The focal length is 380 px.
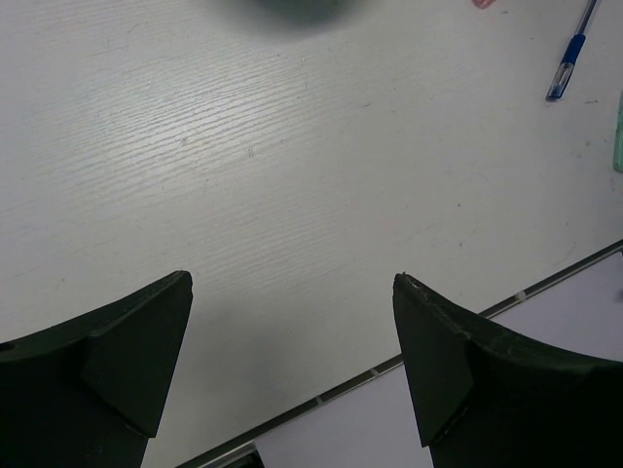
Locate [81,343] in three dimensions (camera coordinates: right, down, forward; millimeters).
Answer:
(-47, 22, 79)

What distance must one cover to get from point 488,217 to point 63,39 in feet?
1.185

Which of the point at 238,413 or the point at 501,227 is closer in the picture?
the point at 238,413

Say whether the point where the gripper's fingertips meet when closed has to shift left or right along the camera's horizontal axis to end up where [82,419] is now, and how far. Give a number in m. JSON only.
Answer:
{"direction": "left", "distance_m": 0.041}

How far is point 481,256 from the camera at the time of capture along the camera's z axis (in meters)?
0.347

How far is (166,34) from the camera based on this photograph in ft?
0.888

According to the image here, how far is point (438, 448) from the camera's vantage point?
0.099 m

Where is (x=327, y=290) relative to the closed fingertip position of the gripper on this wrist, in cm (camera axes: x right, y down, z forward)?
(2.4, 2.6, 16.3)

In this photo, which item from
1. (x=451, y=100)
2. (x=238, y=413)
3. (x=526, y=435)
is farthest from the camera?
(x=451, y=100)

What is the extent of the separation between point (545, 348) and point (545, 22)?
0.391 m

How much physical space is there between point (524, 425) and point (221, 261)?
25.0 cm

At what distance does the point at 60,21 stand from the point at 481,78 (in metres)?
0.331

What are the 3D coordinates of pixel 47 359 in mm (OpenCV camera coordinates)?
(-46, 22, 68)

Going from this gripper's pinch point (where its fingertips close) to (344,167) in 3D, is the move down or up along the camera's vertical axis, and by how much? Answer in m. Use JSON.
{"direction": "up", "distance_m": 0.074}

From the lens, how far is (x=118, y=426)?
93 millimetres

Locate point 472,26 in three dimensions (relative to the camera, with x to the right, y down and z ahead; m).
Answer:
(0.147, -0.184, 0.331)

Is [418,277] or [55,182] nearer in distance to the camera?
[55,182]

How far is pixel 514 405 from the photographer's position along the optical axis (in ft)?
0.205

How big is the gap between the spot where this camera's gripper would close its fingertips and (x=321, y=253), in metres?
0.161

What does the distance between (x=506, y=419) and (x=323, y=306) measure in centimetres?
24.9

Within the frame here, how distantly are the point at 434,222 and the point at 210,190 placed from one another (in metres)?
0.191

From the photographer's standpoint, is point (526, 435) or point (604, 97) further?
point (604, 97)

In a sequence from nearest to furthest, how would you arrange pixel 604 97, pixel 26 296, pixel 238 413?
pixel 26 296 → pixel 238 413 → pixel 604 97

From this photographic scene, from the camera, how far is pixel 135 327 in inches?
4.01

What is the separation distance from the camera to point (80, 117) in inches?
10.26

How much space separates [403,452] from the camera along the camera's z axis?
33.6 cm

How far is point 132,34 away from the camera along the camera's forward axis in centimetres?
26.5
